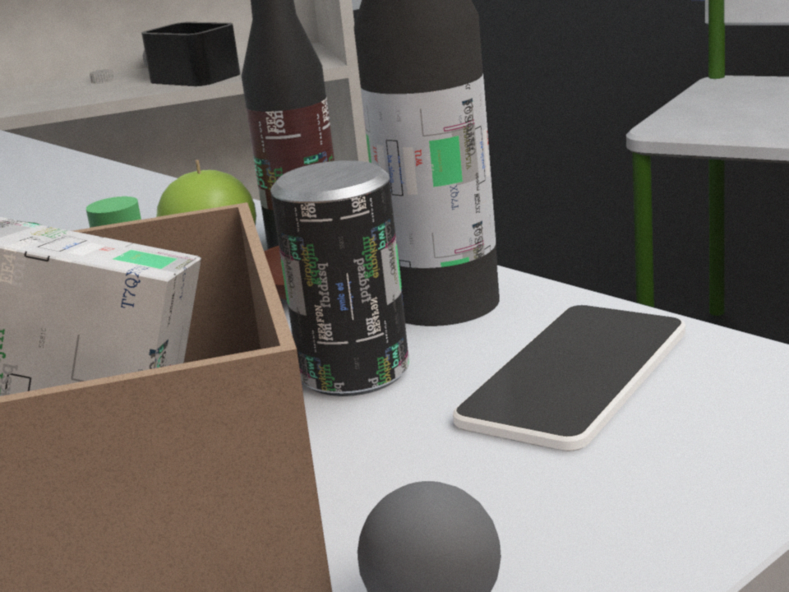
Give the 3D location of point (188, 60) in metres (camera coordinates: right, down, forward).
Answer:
(-0.300, -0.343, 1.722)

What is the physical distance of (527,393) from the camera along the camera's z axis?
636mm

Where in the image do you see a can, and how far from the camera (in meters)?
(342, 275), 0.641 meters

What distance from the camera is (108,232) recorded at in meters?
0.614

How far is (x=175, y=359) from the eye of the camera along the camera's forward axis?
20.67 inches

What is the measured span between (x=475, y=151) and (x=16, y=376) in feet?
1.108

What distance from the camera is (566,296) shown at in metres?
0.774

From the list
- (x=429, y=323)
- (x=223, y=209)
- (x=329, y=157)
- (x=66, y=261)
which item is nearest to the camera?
(x=66, y=261)

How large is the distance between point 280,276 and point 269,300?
35.2 cm

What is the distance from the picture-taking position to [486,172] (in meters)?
0.735

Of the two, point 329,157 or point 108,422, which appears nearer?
point 108,422

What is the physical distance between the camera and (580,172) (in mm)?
3232

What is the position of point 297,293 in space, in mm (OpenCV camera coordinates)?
(-54, -2, 656)

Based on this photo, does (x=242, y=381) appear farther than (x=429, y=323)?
No

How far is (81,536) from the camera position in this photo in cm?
45.6

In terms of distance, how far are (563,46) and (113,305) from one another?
4.600 metres

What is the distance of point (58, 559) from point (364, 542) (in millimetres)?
118

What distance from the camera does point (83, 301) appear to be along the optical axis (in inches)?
18.64
